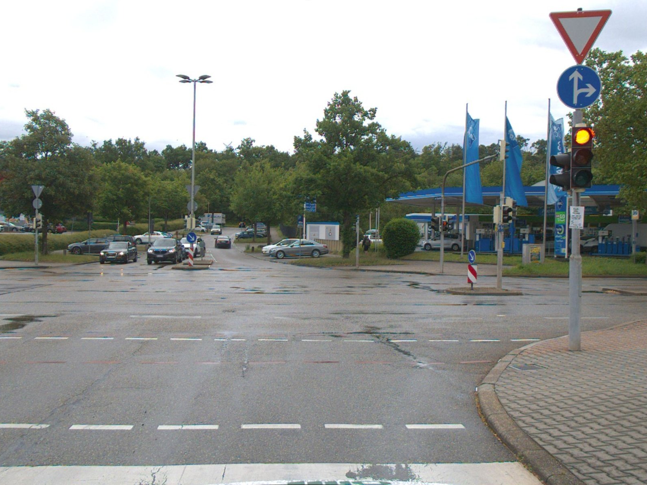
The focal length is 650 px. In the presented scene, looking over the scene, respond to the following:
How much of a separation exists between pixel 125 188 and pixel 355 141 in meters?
30.2

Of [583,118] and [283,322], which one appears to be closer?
[283,322]

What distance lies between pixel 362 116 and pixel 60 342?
3807 cm

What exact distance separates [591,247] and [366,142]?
23436 millimetres

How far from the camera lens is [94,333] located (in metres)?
11.1

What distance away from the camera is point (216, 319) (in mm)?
13048

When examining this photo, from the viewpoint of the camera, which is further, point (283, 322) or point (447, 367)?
point (283, 322)

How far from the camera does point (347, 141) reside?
147ft

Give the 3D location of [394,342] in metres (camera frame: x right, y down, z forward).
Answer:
(1.13, 1.53, 10.45)

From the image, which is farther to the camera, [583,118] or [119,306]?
[583,118]

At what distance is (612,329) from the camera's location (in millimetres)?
11776

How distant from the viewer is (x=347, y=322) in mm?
12946

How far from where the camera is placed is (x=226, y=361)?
8.44 metres

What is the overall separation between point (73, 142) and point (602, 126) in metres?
34.4

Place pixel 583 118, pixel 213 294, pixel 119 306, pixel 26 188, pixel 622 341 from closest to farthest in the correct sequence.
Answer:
pixel 622 341
pixel 119 306
pixel 213 294
pixel 583 118
pixel 26 188

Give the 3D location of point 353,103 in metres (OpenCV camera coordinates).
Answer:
(2.10, -9.27, 45.77)

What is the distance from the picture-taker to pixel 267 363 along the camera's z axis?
27.6 ft

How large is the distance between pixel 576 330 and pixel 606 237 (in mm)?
44207

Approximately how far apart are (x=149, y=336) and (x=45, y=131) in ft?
122

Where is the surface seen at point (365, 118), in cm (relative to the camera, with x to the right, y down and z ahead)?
(290, -813, 4495)

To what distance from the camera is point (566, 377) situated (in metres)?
7.40

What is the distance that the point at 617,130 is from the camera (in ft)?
119

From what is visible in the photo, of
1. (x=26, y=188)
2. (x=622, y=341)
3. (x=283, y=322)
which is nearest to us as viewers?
(x=622, y=341)
